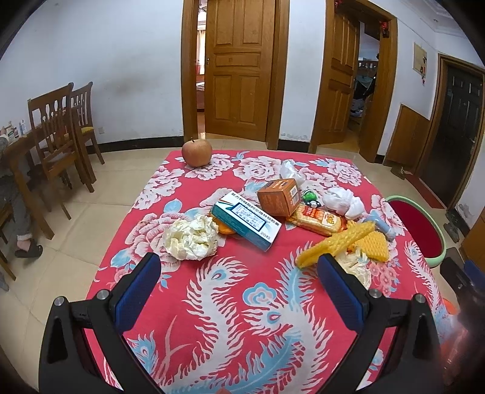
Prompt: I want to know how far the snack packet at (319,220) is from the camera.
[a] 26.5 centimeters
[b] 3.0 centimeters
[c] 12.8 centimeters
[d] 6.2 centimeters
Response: a

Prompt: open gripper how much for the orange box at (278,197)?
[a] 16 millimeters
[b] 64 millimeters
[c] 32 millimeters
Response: b

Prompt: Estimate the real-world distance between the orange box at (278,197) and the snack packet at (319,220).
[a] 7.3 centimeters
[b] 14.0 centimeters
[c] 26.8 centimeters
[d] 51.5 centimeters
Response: a

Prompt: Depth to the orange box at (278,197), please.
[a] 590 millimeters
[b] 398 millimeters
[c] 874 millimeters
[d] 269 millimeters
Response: d

